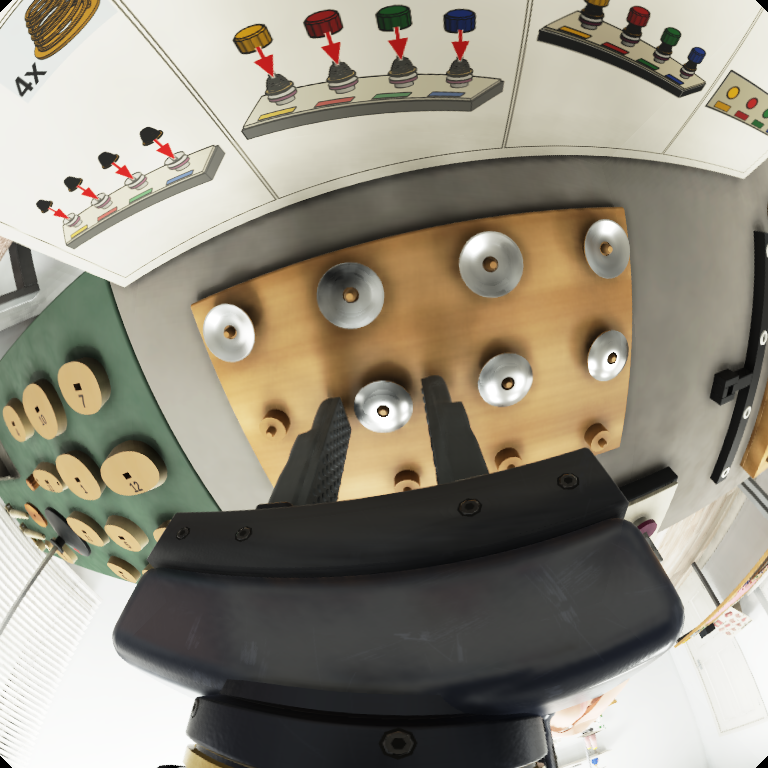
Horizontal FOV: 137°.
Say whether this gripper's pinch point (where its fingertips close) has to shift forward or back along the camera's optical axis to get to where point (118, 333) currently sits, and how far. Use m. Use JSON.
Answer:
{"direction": "forward", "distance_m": 0.063}

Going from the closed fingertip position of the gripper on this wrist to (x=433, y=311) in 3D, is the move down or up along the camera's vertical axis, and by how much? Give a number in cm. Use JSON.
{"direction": "up", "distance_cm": 4.3}

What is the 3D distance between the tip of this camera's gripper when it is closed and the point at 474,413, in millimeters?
48

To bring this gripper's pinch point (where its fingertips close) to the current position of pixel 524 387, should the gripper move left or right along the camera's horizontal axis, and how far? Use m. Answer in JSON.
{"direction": "right", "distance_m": 0.066}

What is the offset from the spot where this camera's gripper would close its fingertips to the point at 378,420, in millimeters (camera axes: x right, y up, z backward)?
(-3, -7, 3)

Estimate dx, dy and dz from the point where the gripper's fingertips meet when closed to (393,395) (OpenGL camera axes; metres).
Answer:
(0.004, 0.005, 0.009)

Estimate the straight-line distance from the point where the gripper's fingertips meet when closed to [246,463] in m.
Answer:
0.106

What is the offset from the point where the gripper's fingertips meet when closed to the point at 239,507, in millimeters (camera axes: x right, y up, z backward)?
(-108, -82, -57)

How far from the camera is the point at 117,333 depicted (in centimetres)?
21.9

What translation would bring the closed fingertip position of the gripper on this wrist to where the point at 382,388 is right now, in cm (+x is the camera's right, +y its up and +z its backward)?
(-0.1, 0.8, 0.9)

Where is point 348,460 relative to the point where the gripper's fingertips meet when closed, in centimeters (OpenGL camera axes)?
(-2.0, -3.3, -2.3)

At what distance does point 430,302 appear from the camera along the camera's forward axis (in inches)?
5.53

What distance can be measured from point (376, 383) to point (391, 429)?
2.5 cm

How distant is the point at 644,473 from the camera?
194 mm

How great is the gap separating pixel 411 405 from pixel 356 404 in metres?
0.026

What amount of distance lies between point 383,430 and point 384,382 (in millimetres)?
25

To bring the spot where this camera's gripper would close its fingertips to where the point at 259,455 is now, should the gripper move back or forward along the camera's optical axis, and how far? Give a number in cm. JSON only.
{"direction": "forward", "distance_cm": 2.4}

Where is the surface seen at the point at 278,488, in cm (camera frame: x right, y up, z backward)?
(-3.4, -3.4, -9.8)

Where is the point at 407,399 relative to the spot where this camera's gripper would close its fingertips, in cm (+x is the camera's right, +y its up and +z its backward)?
(1.1, 0.3, 0.6)

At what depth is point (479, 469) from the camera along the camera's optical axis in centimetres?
8.4
